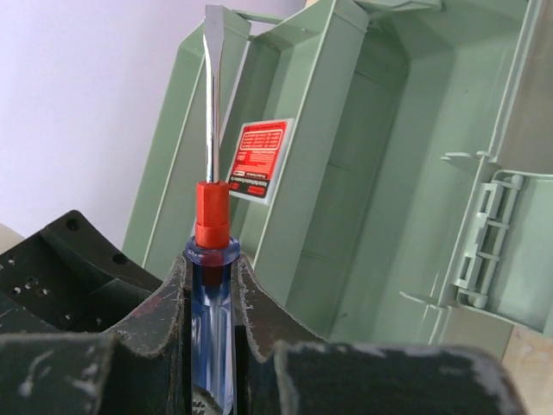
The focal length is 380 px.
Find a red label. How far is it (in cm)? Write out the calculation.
Pixel: (260, 159)
Edge pixels: (247, 199), (270, 120)
Span in pixels = sqrt((270 - 247)^2 + (199 - 120)^2) = 82 px
Actual span: about 8.2 cm
Depth = focal length * actual span / span in pixels = 380 * 8.2 / 82 = 38.0 cm
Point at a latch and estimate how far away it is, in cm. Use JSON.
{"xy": [525, 251], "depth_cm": 21.4}
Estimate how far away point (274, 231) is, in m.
0.337
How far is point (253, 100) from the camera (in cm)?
45.7
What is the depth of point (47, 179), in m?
0.696
